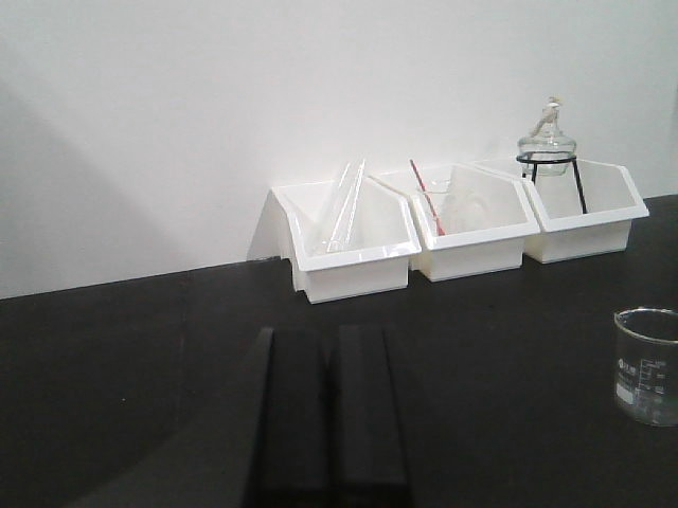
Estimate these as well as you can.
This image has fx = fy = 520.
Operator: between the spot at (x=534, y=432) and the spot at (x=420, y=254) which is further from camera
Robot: The spot at (x=420, y=254) is the more distant one.
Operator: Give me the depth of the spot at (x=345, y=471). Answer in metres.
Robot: 0.073 meters.
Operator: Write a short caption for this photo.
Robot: White bins holding lab items stand against a pale wall on a dark table, with a glass container nearby.
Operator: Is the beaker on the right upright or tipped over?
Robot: It is standing upright.
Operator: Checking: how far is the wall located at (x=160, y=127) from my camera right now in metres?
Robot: About 0.749 meters.
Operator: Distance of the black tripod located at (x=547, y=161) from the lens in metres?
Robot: It's about 0.729 meters away.
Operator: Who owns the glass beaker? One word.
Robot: Unknown
